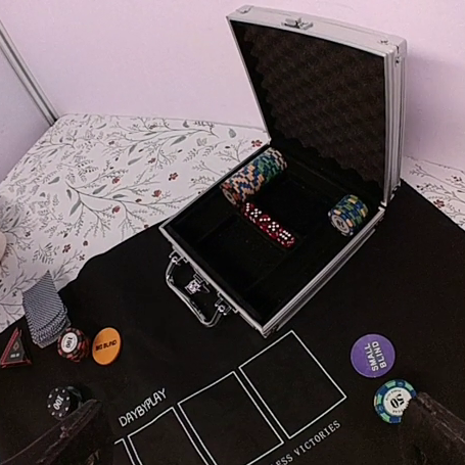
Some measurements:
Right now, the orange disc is 35.9cm from the gripper tips.
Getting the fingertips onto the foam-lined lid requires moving 6.9cm right, 9.2cm up and 30.6cm forward.
